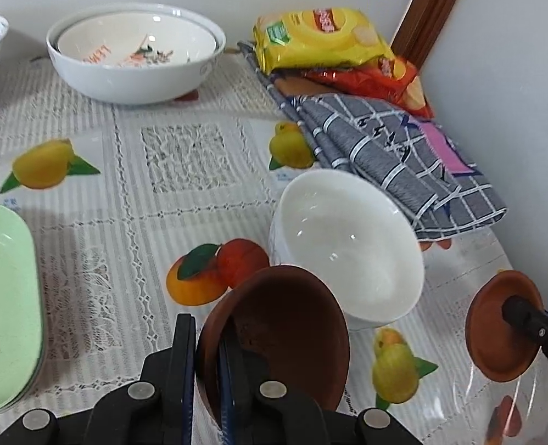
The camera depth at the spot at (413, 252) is 24.9 centimetres.
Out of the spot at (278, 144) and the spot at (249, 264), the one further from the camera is the spot at (278, 144).
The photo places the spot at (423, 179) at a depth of 36.9 centimetres.
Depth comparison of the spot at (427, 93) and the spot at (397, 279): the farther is the spot at (427, 93).
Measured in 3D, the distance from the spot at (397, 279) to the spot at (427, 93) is 53.0 centimetres.
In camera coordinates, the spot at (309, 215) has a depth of 26.2 centimetres.
